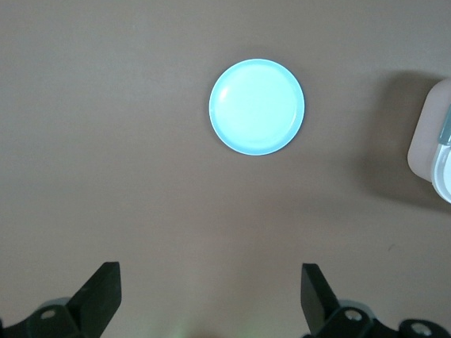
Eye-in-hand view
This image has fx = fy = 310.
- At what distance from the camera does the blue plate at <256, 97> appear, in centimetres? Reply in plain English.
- The camera is separated from the blue plate at <256, 97> by 60.9 centimetres.
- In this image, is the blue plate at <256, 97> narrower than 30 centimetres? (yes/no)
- yes
